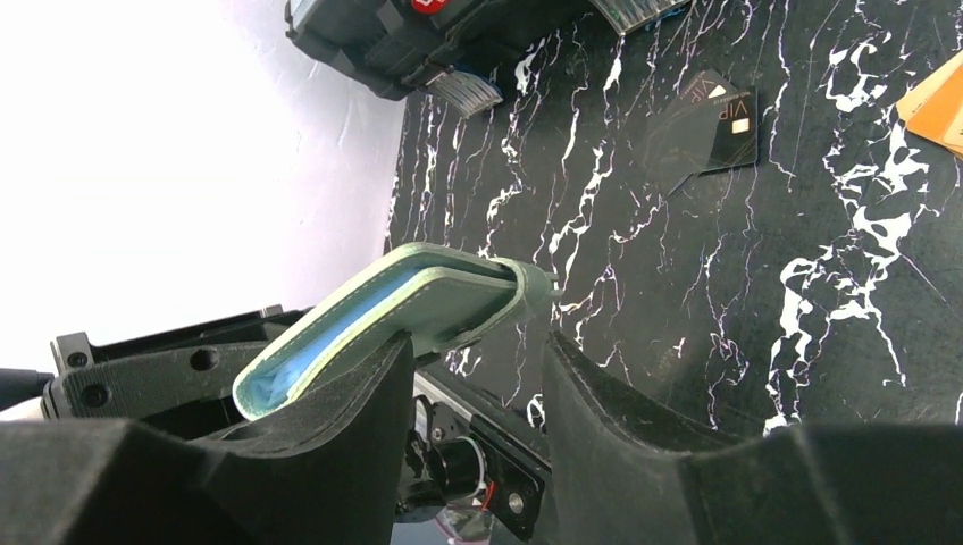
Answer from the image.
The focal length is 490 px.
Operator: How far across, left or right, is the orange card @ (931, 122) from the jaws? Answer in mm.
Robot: Probably 245 mm to the right.
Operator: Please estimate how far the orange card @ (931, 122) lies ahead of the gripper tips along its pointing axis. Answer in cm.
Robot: That'd be 14.7 cm.
